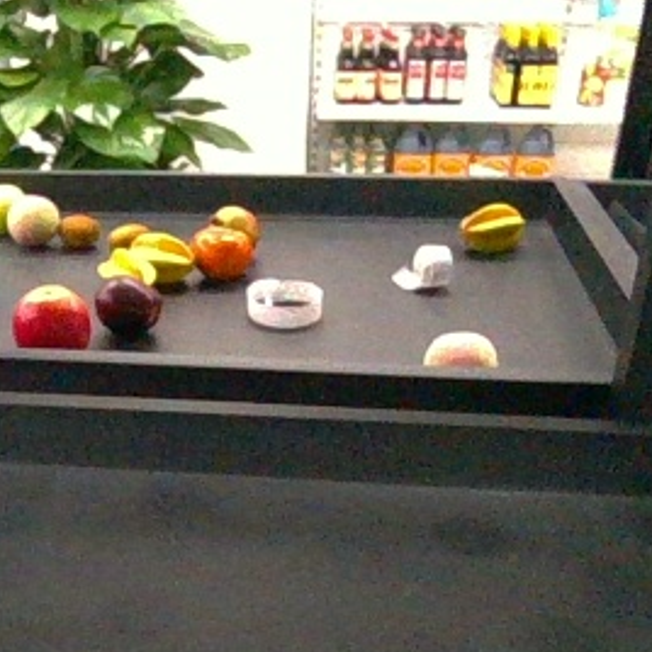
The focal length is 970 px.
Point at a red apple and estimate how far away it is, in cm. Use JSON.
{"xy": [52, 317], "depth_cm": 114.3}
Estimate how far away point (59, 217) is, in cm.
164.7
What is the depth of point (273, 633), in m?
0.751
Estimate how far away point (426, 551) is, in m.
0.839
